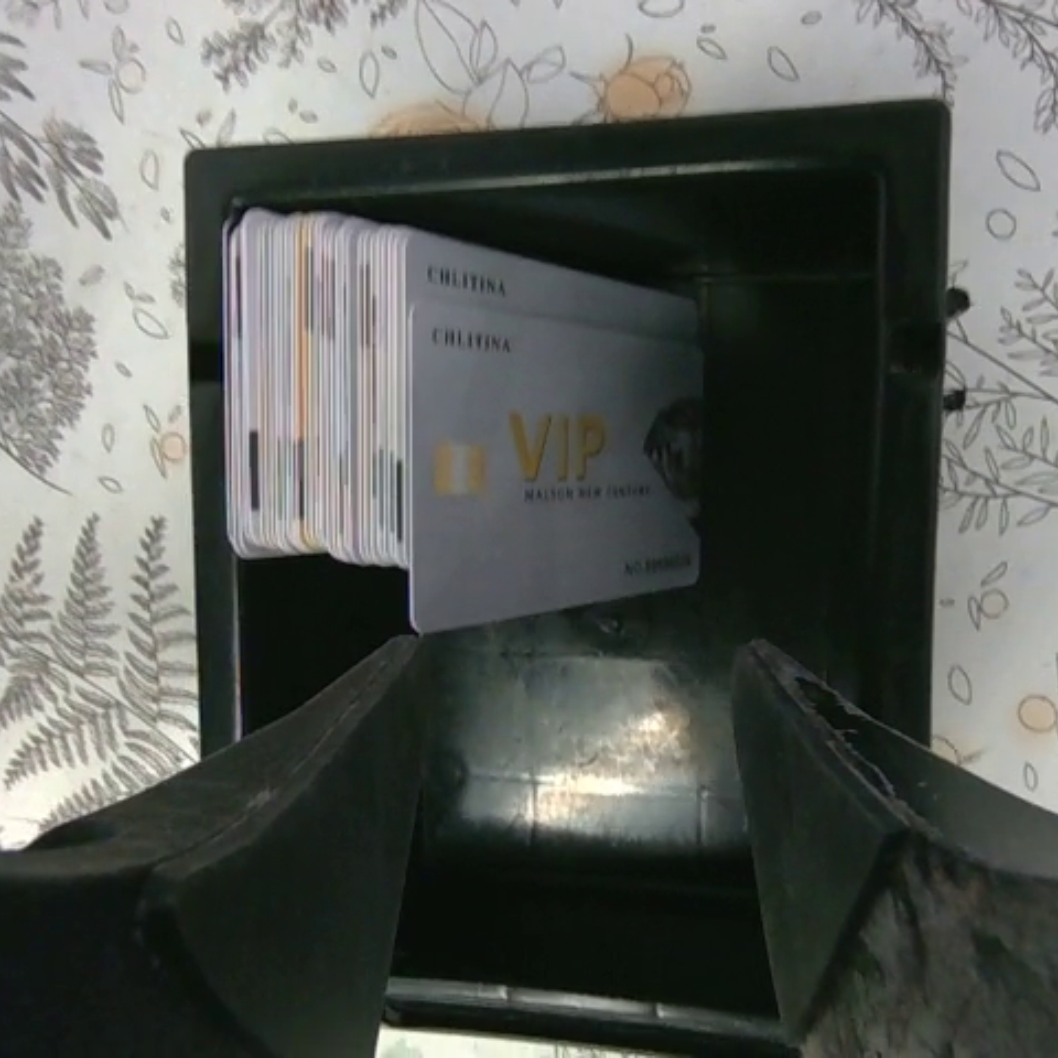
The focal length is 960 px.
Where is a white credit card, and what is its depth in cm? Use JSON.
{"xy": [552, 446], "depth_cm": 17.6}
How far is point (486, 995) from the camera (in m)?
0.20
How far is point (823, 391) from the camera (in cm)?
21.1
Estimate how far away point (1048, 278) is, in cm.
20.3
